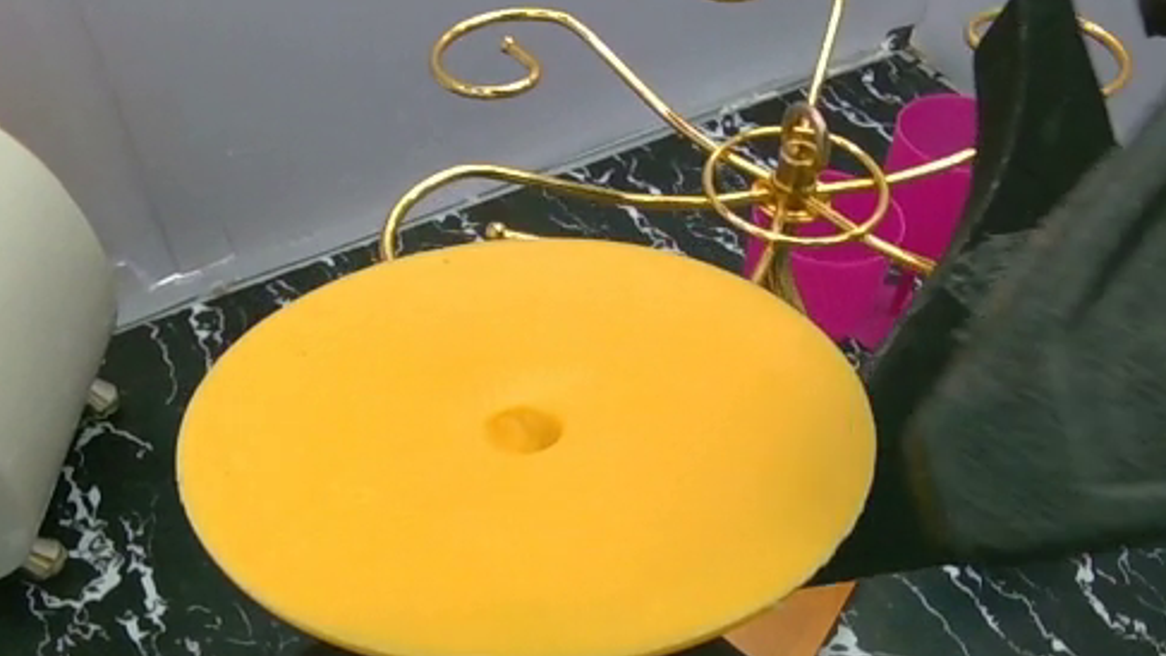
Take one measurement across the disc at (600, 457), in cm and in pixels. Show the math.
Physical size ≈ 7.0 cm
Endpoints: (178, 457), (872, 457)
Size in pixels = 872 - 178 = 694 px
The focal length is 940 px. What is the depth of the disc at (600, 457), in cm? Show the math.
Depth = focal length * physical size / size in pixels = 940 * 7.0 / 694 = 9.5 cm
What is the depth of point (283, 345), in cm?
11.0
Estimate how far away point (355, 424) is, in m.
0.100
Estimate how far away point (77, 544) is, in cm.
57.1
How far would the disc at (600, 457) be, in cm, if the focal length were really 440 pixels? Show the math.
Depth = focal length * physical size / size in pixels = 440 * 7.0 / 694 = 4.4 cm
